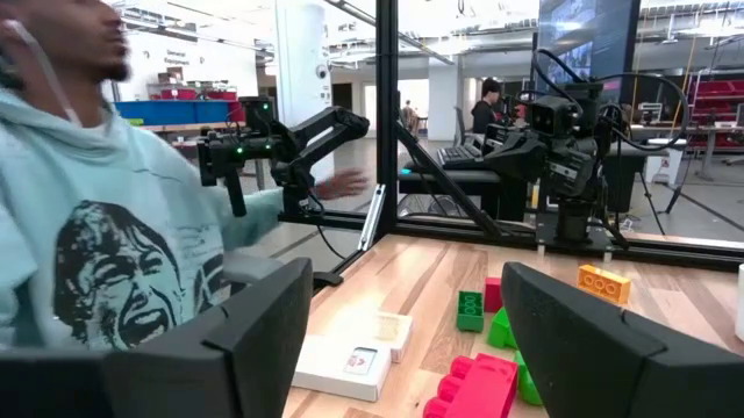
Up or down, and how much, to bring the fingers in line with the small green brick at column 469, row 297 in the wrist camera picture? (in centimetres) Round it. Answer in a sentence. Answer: In tool coordinates, the vertical delta from the gripper's pointing axis to the small green brick at column 469, row 297 is 22 cm down.
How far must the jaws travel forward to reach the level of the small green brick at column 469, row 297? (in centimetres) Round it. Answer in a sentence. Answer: The axial distance from the jaws to the small green brick at column 469, row 297 is 33 cm.
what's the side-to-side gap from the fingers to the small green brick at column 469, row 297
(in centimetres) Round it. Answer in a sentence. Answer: Centering the tool tip on the small green brick at column 469, row 297 calls for a sideways translation of 12 cm right.
